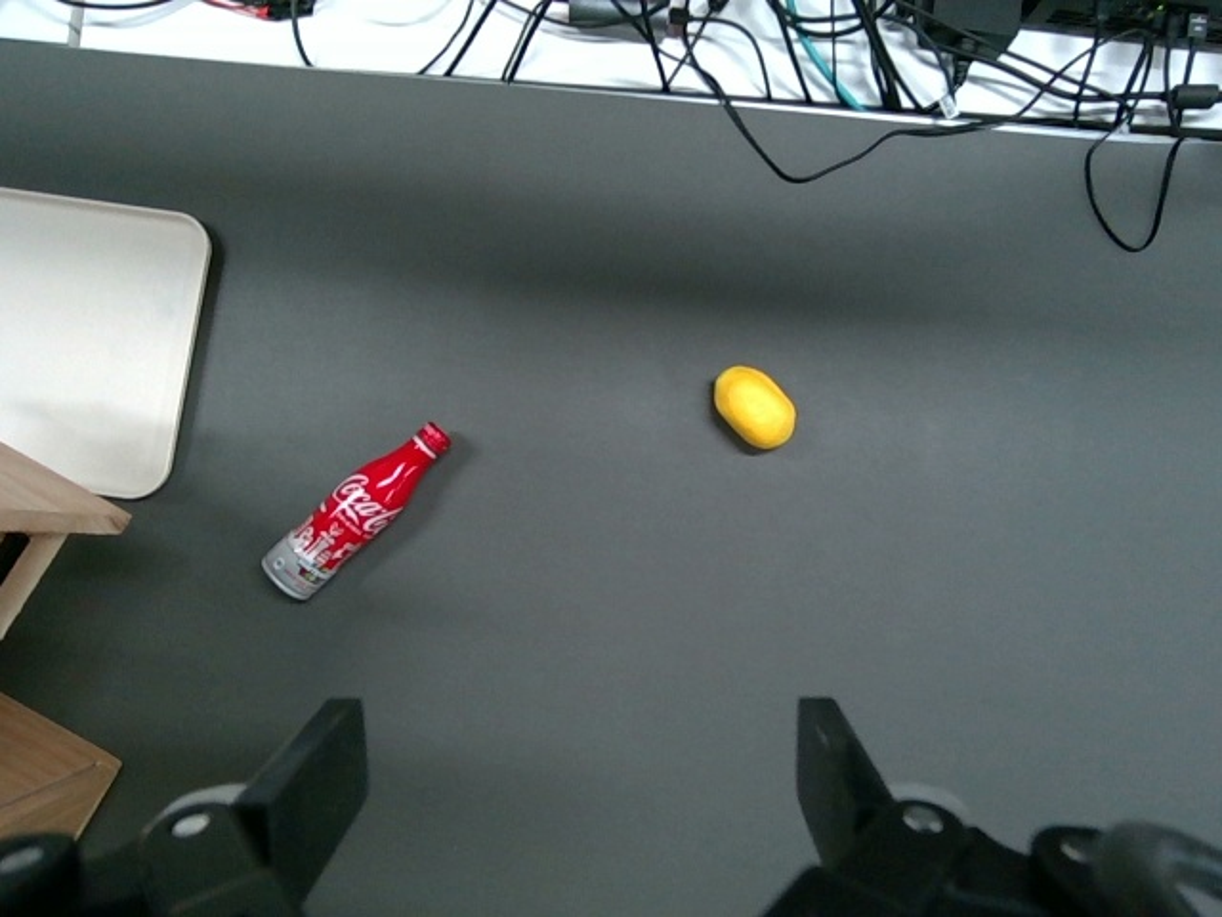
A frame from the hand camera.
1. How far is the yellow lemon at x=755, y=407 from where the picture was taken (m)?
0.652 meters
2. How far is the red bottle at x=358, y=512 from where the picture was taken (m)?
0.628 meters
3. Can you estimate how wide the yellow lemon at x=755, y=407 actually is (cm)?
5.8 centimeters
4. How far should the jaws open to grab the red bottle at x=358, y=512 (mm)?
54 millimeters
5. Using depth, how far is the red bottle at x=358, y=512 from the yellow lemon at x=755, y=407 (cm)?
35.6 centimeters
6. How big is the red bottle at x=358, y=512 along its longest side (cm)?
19.4 centimeters
